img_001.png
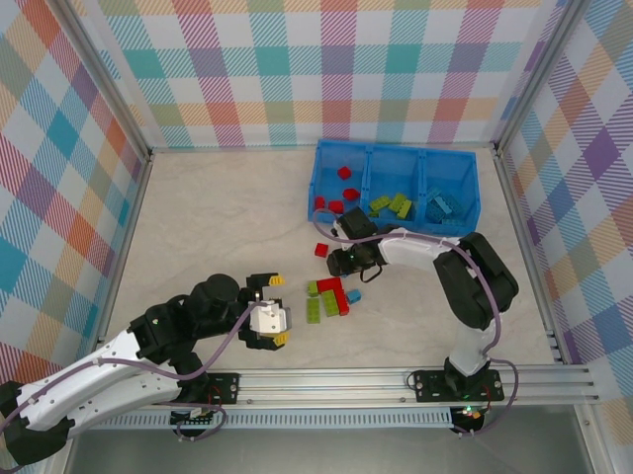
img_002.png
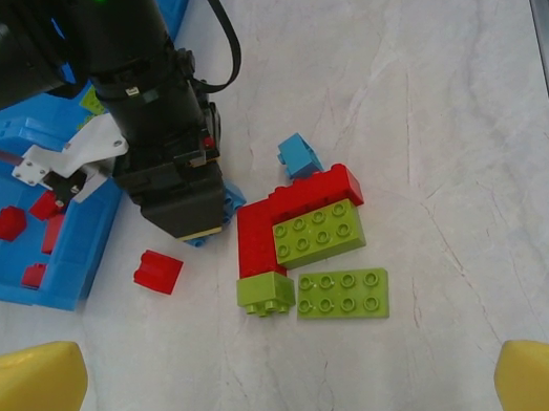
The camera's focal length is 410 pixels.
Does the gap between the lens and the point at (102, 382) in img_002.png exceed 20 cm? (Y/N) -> Y.
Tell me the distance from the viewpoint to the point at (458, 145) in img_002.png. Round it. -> Roughly 29 cm.
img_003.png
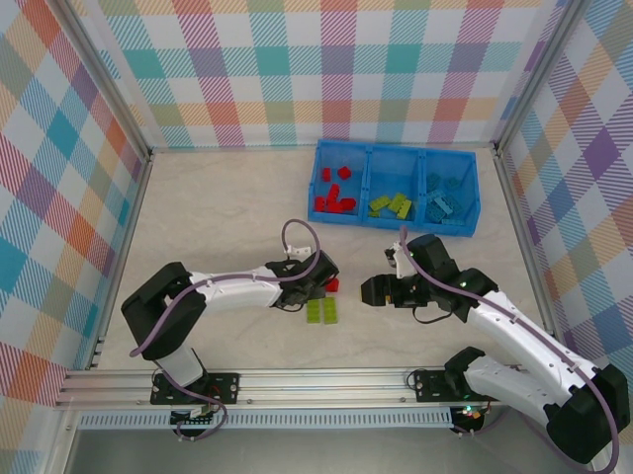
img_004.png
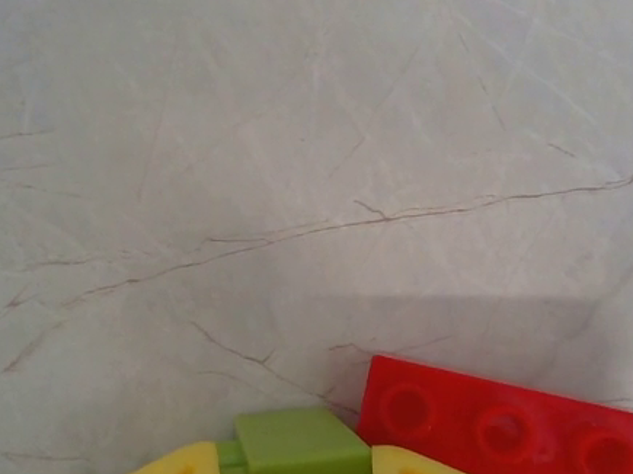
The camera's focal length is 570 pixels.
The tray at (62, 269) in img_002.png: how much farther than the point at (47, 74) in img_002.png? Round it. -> Roughly 16 cm.
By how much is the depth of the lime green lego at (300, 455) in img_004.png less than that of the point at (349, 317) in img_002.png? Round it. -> 19 cm.
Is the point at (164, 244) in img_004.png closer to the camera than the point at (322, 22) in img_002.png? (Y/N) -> Y.
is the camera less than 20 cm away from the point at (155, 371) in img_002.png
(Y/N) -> N.
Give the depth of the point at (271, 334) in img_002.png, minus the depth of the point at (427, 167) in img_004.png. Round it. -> 18 cm.
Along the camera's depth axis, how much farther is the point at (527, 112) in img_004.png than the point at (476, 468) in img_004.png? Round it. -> Roughly 3 cm.
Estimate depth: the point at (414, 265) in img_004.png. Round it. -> Roughly 12 cm.
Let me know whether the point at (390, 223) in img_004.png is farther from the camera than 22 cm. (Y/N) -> N.
